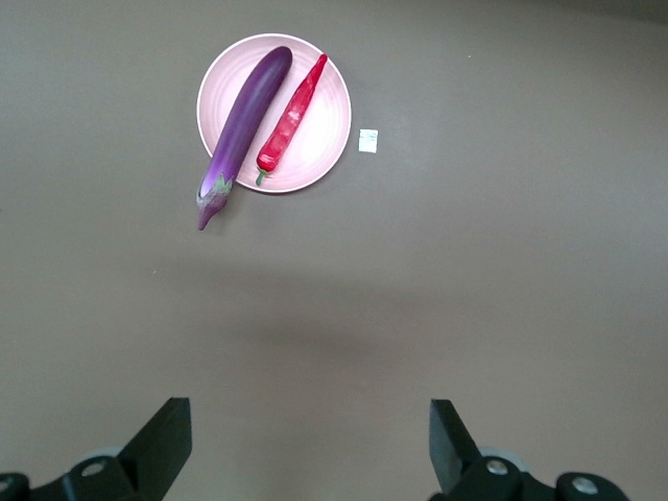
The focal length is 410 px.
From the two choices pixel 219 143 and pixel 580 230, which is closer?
pixel 219 143

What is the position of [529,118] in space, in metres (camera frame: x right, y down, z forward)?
(0.263, -0.186, 0.548)

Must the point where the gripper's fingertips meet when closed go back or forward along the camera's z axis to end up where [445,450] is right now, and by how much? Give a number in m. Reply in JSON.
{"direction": "back", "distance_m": 0.038}

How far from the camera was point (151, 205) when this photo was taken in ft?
1.817

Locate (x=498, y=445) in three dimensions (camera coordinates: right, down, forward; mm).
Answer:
(246, 291, 614)

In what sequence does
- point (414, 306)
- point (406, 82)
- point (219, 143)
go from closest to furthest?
point (219, 143) → point (406, 82) → point (414, 306)

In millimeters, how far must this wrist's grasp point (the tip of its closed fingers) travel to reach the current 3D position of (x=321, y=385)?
450

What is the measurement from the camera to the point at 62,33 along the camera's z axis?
1.705 ft

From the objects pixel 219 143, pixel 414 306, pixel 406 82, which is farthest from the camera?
pixel 414 306

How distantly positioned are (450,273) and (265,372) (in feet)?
0.993

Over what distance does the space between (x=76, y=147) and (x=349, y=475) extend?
0.612 meters

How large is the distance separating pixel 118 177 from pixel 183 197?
0.298 feet

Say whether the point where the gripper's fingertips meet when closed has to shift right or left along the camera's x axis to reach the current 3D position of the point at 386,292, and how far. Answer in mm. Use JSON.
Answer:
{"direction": "right", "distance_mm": 81}

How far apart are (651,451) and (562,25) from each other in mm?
644

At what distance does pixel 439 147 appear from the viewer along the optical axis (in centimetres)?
55.2

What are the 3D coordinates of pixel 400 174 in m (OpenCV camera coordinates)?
(0.086, -0.110, 0.556)

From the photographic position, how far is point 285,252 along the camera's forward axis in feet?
1.860

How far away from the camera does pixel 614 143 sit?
0.555m

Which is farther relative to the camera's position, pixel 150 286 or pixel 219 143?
pixel 150 286

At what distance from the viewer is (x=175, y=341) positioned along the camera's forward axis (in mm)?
581

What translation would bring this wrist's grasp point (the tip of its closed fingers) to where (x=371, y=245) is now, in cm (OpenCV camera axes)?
(5.8, -7.5, 40.4)

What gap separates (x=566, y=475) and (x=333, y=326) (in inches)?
19.32

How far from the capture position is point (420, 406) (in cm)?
60.3

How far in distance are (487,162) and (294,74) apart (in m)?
0.287

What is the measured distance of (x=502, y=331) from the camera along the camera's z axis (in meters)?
0.590

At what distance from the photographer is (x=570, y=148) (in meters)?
0.555

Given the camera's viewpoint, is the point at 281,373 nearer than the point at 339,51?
No
